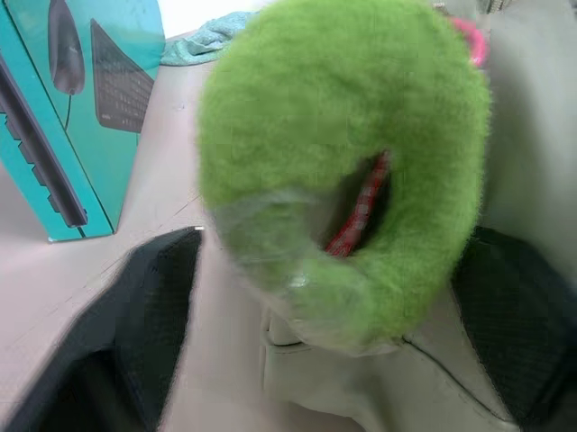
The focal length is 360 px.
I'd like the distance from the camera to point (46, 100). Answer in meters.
0.180 m

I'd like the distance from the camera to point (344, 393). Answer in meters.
0.123 m

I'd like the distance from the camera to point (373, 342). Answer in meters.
0.075 m

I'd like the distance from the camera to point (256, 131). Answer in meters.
0.064 m

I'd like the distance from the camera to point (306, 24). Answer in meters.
0.063 m

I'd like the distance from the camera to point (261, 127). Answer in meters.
0.064 m

